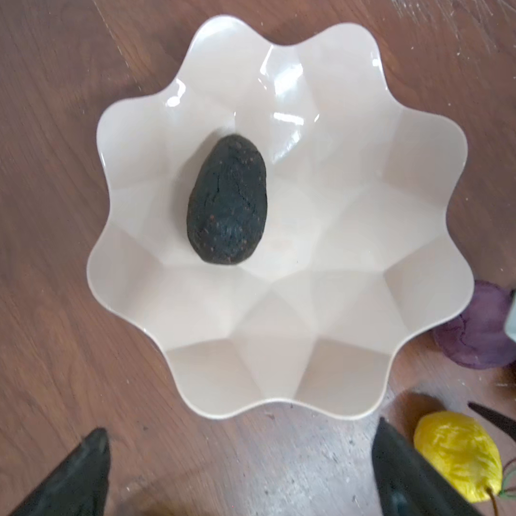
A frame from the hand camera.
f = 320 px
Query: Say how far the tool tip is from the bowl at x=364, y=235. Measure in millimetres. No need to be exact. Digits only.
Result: 180
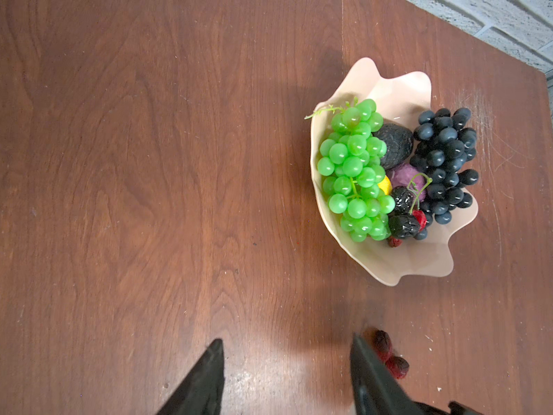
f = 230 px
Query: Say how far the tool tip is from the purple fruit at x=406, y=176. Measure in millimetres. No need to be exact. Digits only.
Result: 258
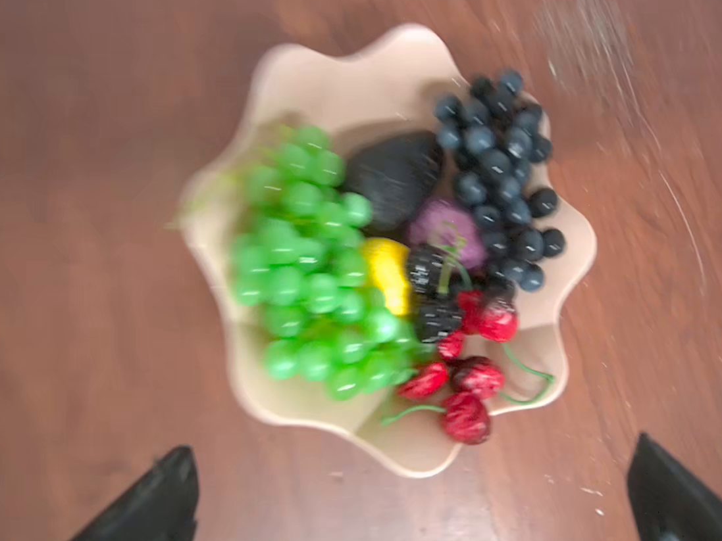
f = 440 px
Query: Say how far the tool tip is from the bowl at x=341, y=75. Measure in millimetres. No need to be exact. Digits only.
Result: 241
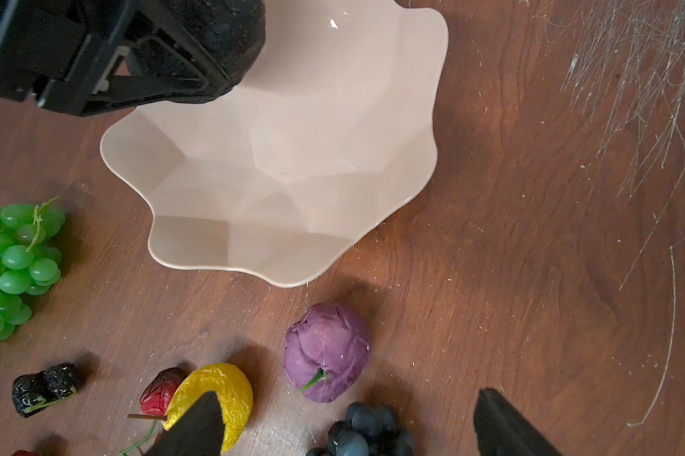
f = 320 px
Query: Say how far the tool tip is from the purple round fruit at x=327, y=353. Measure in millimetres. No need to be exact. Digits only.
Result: 107
